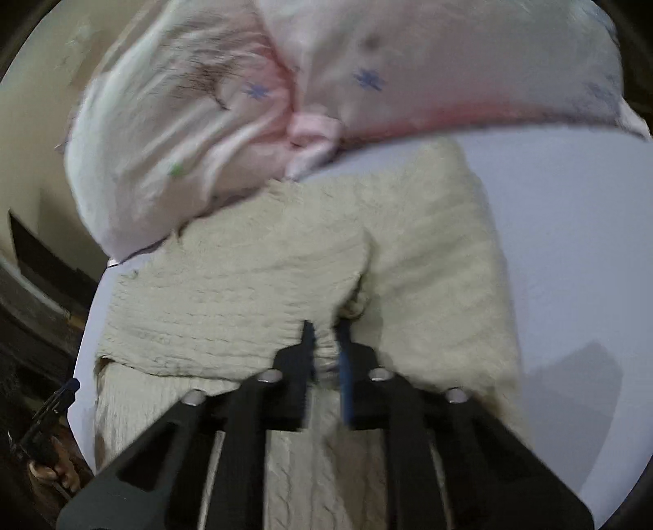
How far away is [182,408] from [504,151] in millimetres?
263

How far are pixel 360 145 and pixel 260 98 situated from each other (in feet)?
0.366

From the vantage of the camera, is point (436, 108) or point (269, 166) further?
point (269, 166)

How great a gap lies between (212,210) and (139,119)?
0.147 meters

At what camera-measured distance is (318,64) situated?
0.148 meters

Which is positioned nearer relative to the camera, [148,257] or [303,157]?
[303,157]

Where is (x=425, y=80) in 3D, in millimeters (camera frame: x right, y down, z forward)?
(75, -140, 137)

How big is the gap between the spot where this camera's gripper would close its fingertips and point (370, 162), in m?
0.150

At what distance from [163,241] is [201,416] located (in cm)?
32.2

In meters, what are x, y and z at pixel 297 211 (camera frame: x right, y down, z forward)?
(-0.022, -0.044, 0.195)

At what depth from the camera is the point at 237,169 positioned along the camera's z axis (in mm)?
223

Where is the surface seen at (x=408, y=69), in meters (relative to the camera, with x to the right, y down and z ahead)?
(0.061, -0.145, 0.133)

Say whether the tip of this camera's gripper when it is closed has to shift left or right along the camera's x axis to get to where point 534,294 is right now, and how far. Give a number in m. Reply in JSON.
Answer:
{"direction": "right", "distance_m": 0.106}

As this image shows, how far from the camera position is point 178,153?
0.703ft

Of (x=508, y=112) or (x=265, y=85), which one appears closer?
(x=508, y=112)

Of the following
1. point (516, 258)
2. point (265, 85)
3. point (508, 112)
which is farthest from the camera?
point (265, 85)

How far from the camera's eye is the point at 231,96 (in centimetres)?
19.0

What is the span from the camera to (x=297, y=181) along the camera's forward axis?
0.222 m

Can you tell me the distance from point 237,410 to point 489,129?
26.1 cm

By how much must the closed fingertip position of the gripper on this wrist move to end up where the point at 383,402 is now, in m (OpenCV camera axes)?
(0.018, 0.008, -0.058)

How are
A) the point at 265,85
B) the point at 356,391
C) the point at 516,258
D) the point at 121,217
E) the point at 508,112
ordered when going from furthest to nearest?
the point at 121,217, the point at 265,85, the point at 508,112, the point at 516,258, the point at 356,391

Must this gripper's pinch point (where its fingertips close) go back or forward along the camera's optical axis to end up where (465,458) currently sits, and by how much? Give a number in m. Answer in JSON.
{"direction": "back", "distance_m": 0.086}

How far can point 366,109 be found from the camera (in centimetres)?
17.3

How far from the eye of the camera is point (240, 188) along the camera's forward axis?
237mm

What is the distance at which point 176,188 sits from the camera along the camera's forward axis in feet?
0.777

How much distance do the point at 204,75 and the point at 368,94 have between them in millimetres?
161

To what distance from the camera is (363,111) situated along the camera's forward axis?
6.88 inches
